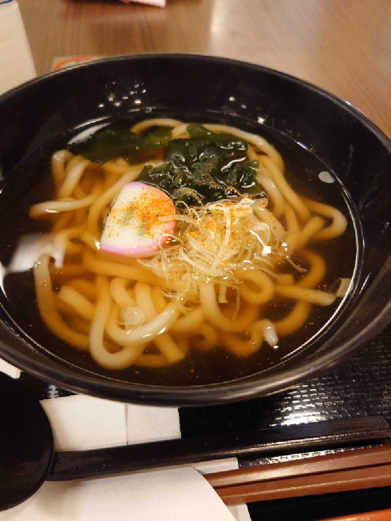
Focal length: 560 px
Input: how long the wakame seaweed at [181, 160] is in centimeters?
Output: ~9.2 centimeters
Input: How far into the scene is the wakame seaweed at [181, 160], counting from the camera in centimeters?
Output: ~28.7 centimeters
